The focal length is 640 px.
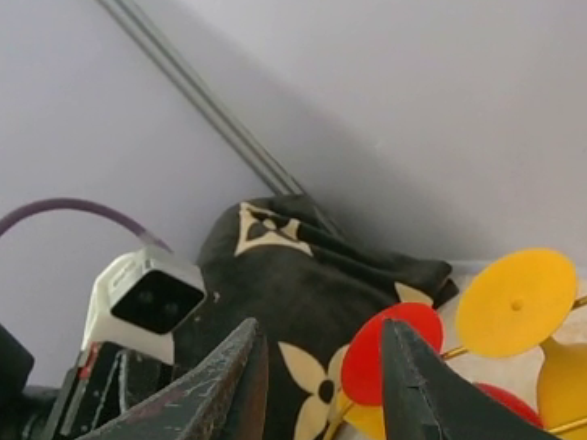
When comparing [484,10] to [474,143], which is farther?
[474,143]

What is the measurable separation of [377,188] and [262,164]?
0.721ft

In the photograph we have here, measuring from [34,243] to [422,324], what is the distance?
68.5 cm

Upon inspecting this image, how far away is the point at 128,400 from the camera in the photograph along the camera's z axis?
1.031 feet

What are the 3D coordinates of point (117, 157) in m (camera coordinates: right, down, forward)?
(-0.261, -0.092, 0.971)

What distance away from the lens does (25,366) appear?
37.4 cm

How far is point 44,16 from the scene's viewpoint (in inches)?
36.50

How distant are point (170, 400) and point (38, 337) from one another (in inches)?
34.89

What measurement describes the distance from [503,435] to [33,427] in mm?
331

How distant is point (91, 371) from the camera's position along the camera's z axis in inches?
12.73

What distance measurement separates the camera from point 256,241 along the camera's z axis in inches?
35.96

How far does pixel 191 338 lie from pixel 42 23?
1.613 ft

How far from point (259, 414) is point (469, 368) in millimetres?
735

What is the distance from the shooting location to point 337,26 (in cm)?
75.1

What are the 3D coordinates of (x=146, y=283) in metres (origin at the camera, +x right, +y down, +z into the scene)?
(-0.078, 0.034, 0.344)

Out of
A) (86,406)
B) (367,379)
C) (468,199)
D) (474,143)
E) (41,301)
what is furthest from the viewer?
(41,301)

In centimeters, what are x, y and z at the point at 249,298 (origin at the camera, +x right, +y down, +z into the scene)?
(-5.8, 10.7, 86.3)

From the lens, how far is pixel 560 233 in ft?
2.560

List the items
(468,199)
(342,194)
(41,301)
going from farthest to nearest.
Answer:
1. (342,194)
2. (41,301)
3. (468,199)

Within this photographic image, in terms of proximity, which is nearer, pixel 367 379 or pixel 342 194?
pixel 367 379

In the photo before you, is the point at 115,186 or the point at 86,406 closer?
the point at 86,406

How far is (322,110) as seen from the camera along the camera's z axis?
895mm

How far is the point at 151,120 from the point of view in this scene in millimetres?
1000
